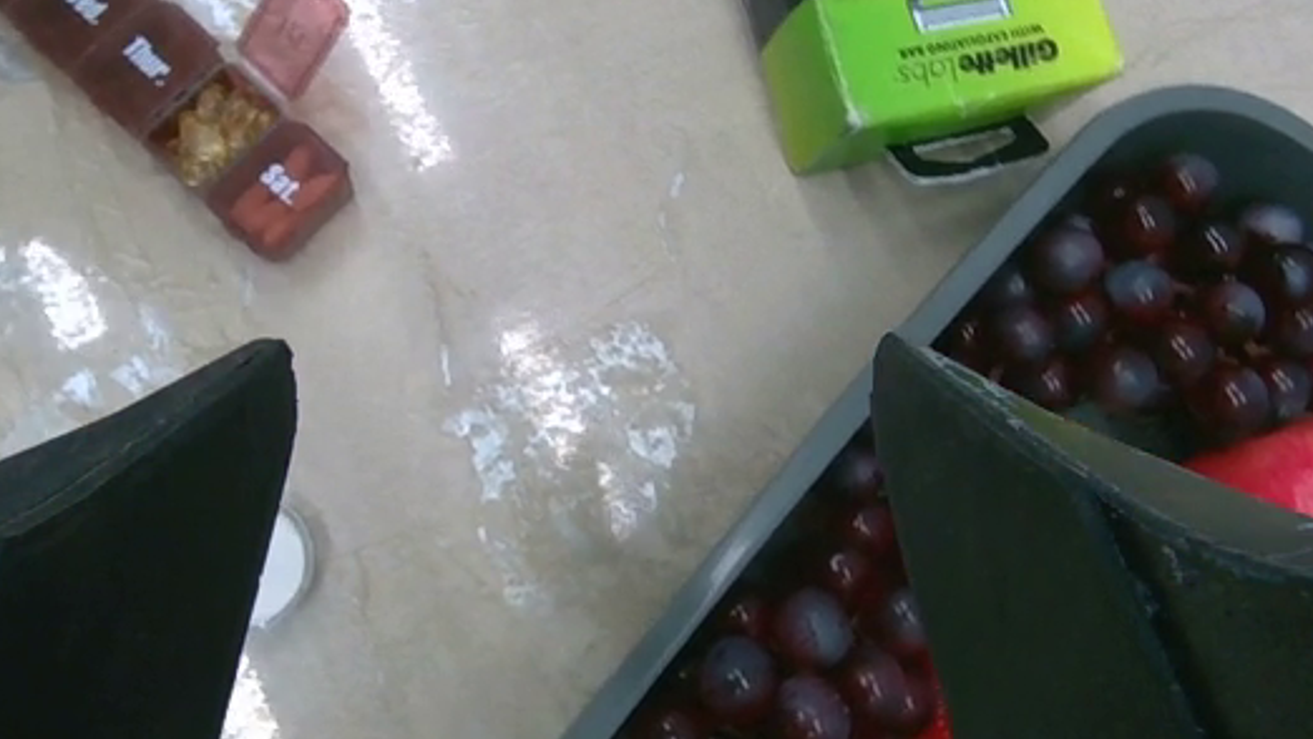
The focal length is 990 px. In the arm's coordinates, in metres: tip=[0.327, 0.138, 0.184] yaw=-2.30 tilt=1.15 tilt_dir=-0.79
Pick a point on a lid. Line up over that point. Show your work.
Lid: pixel (300, 18)
Spot straight below the gripper: (512, 438)
Error right in the picture ≈ -0.069 m
Error up in the picture ≈ 0.121 m
Picture right, in the arm's axes = (cos(yaw), sin(yaw)) = (cos(-2.30), sin(-2.30)) = (-0.666, -0.746)
Picture up, in the arm's axes = (-sin(yaw), cos(yaw)) = (0.746, -0.666)
Move = error right * picture right + error up * picture up = -0.069 * (-0.666, -0.746) + 0.121 * (0.746, -0.666) = (0.136, -0.029) m
Target = tip + move = (0.327, 0.138) + (0.136, -0.029) = (0.463, 0.109) m
Length of the move = sqrt(0.136^2 + (-0.029)^2) = 0.139 m
Lined up already (within 0.02 m)? 0.139 >= 0.02, so no
